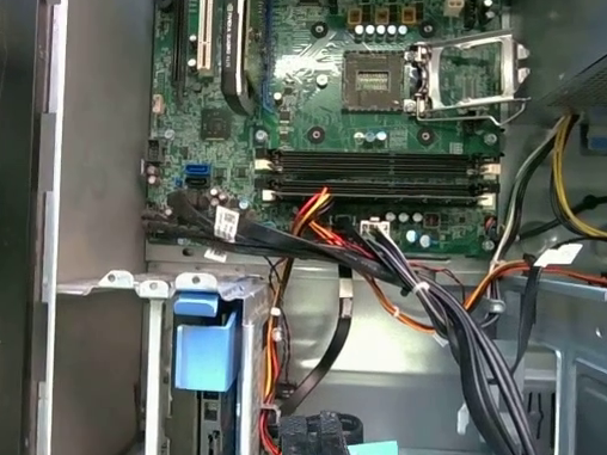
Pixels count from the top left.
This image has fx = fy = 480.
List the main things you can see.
Motherboard, open CPU socket, memory slots, cables, metal case, blue plastic part
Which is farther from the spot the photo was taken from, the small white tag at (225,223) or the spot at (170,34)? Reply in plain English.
The spot at (170,34) is the farther one.
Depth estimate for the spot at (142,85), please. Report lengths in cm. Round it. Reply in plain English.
Roughly 33 cm.
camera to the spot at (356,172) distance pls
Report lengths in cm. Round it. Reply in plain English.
It's roughly 32 cm from the lens.
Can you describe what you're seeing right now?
I'm looking into an open computer case with a green motherboard at the top, bundles of cables running below it and a blue plastic part at the lower left.
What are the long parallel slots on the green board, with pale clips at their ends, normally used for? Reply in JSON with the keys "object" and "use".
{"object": "memory slots", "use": "holding RAM modules and connecting them to the motherboard"}
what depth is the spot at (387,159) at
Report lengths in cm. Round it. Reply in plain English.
32 cm or so.
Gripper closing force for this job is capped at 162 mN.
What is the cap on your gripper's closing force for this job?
The closing force is capped at 162 mN.
